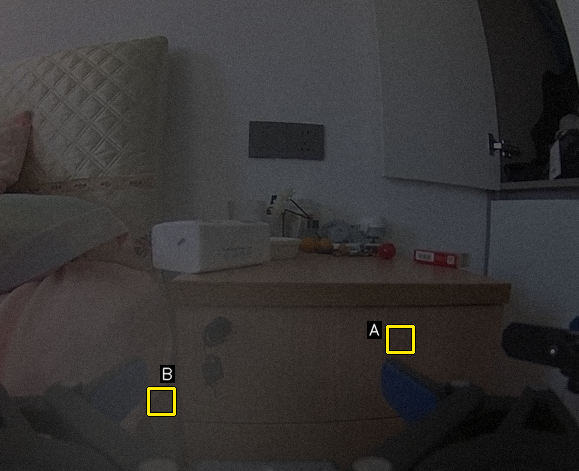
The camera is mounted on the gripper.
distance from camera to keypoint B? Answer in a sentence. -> The picture puts keypoint B at a depth of 504 mm.
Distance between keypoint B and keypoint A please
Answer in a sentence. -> Keypoint B and keypoint A sit about 377 mm from each other.
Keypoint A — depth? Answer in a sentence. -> Keypoint A lies at roughly 385 mm from the camera.
